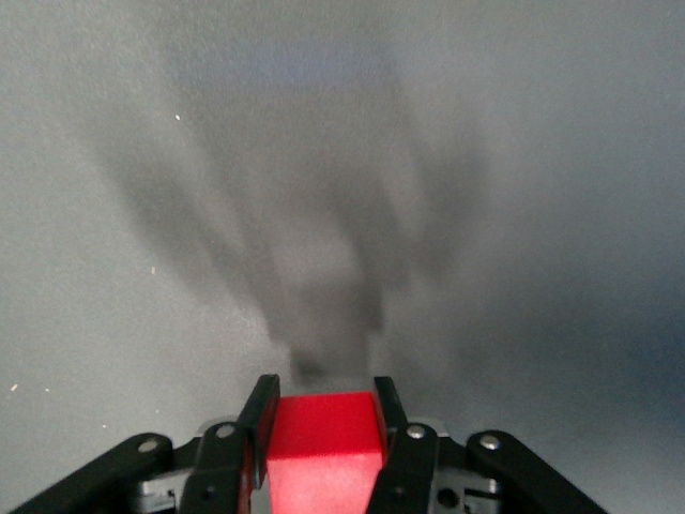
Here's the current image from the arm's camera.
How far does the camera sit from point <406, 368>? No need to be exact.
19 cm
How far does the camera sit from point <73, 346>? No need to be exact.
17 cm
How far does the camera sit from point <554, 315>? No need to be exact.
19 cm
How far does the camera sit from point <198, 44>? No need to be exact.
14 cm
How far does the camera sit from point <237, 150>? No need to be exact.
15 cm
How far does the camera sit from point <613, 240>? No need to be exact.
18 cm
